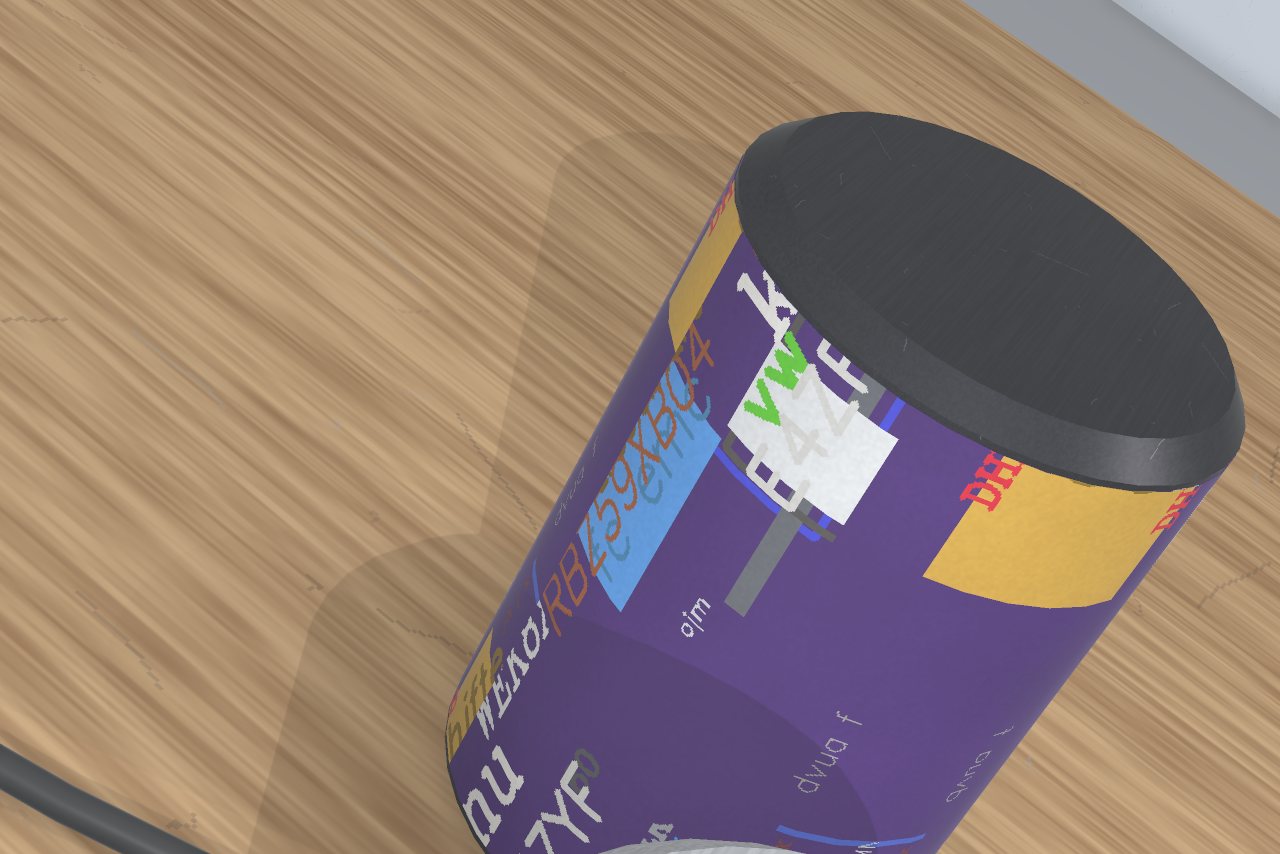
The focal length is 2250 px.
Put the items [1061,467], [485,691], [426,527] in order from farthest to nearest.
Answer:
[426,527], [485,691], [1061,467]

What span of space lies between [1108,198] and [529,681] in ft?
1.128

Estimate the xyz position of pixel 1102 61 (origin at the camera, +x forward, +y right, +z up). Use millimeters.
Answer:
(2723, 560, 443)

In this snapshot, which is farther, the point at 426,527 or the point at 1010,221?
the point at 426,527

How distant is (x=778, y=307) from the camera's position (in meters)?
0.269

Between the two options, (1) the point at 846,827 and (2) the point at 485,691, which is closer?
(1) the point at 846,827

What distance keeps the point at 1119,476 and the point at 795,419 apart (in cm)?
3.9

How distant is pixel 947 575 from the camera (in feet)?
0.891

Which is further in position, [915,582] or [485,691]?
[485,691]

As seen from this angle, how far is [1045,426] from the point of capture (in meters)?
0.262

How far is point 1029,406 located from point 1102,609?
3.8cm

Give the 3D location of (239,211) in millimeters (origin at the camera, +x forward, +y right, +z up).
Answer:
(427, -76, 41)

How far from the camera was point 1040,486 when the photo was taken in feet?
0.865

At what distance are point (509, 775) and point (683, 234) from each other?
20.2 cm

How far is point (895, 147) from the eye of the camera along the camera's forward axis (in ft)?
0.990

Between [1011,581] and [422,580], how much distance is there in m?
0.124

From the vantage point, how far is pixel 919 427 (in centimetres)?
26.2

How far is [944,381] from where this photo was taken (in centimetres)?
26.1

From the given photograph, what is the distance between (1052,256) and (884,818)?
7.8 centimetres

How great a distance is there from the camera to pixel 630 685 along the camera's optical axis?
0.296m

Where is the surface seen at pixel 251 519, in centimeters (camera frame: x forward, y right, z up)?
(36.1, -6.2, -1.5)

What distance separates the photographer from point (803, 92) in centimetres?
57.8

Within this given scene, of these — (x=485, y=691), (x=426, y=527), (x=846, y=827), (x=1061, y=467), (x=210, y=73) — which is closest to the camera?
(x=1061, y=467)
